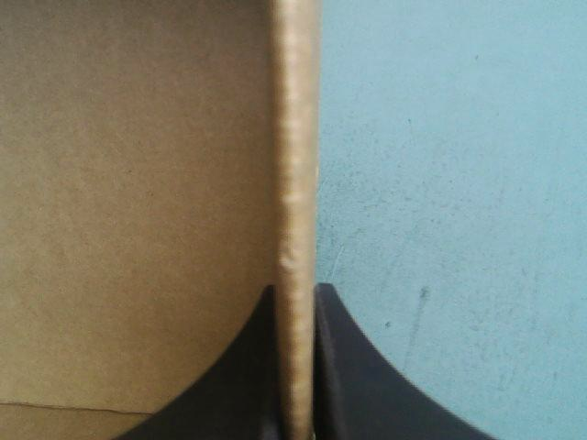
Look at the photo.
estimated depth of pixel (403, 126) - 38.8 centimetres
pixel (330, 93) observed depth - 39.4 centimetres
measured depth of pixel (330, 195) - 37.4 centimetres
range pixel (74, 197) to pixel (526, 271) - 33.2 centimetres
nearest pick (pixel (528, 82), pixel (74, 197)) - pixel (74, 197)
